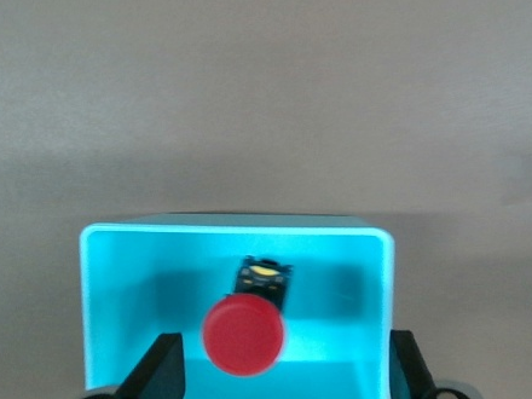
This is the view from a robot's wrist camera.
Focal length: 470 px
Q1. Horizontally in the photo, is the path from the cyan box at (156, 271) to the red button at (244, 325) to the right or to the left?
A1. right

Q2. Estimate the width of the red button at (244, 325): is it below 9 centimeters? Write 1 for yes and 0 for no.
A2. 1

